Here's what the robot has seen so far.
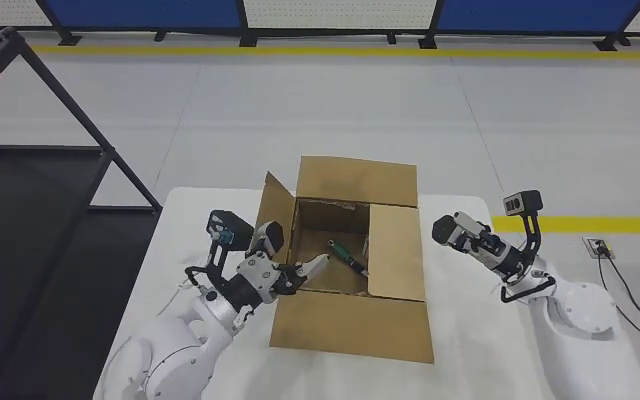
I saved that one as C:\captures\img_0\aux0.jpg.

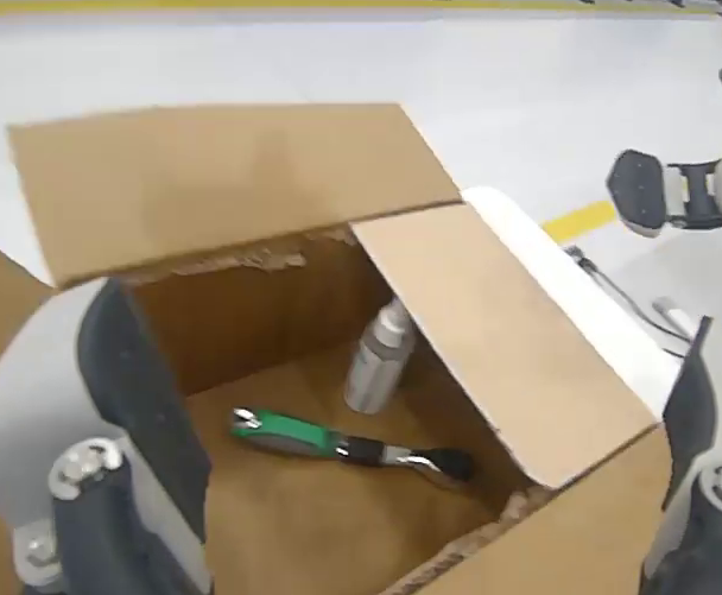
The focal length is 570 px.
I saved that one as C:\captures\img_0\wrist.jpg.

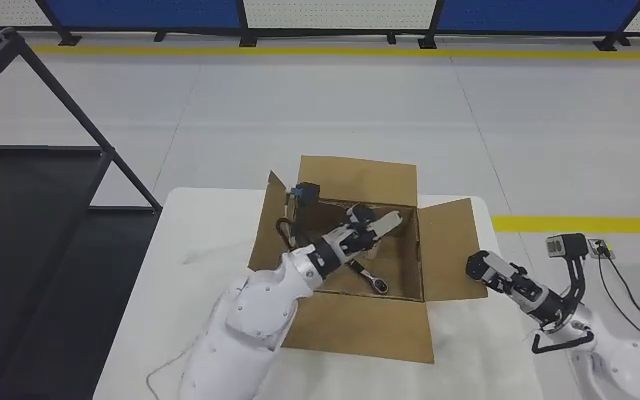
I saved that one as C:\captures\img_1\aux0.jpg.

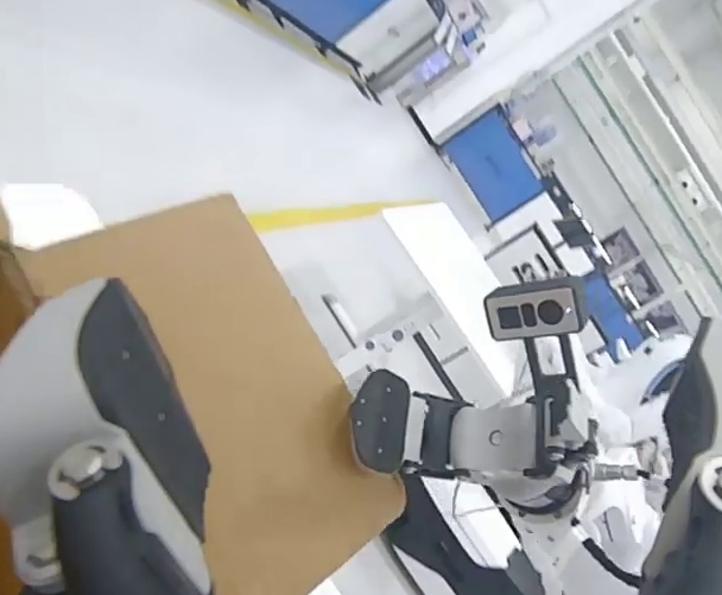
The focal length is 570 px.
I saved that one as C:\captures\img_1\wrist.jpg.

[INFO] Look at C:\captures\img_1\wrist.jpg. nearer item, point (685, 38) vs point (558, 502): point (558, 502)
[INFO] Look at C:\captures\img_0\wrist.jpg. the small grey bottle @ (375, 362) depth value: 43 centimeters
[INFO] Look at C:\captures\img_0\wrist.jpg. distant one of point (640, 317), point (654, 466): point (640, 317)
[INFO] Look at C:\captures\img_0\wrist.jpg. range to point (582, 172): 222 centimeters
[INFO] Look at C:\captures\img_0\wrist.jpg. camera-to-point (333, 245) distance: 42 centimeters
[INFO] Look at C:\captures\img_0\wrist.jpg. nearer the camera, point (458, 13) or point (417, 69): point (417, 69)
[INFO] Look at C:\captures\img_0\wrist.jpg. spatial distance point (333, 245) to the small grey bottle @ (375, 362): 9 centimeters
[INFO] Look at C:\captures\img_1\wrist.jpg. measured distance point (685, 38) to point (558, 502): 864 centimeters
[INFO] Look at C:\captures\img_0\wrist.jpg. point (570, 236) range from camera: 192 centimeters
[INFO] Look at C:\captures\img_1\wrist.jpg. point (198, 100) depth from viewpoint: 256 centimeters
